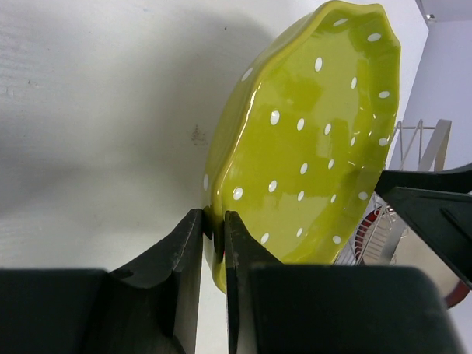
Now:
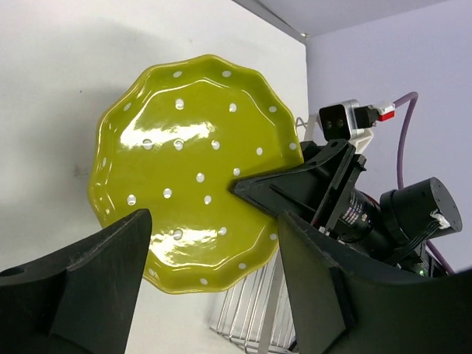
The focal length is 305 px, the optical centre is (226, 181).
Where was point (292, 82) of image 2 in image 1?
[405, 71]
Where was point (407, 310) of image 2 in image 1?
on the gripper
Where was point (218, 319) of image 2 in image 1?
hidden
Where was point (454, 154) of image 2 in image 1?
out of view
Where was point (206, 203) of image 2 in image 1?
moved
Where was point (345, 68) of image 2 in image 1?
[466, 68]
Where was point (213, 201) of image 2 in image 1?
moved
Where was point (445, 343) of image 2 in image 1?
on the gripper
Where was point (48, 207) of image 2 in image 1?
[156, 174]
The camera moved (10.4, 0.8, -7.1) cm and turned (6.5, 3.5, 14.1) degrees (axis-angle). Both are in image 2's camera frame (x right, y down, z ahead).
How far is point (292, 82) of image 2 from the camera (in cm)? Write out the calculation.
Same point in image 1: (405, 71)
Lens distortion: small
With the camera's turn undone = (405, 71) rotated by (-6.5, -3.5, -14.1) degrees = (349, 76)
Parallax in x = 349 - 292 = 57 px
Pixels from centre = 349 - 226 = 123 px
Depth = (focal length · move right - pixels from centre · move ahead) / parallax = (305 · 10.4 - 123 · (-7.1)) / 57 = (3172 - (-873.3)) / 57 = 4045.3 / 57 = 71.0 cm
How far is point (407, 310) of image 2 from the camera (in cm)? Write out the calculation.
Same point in image 1: it moves with the camera, so can't triangulate
Depth ≈ 4.9 cm
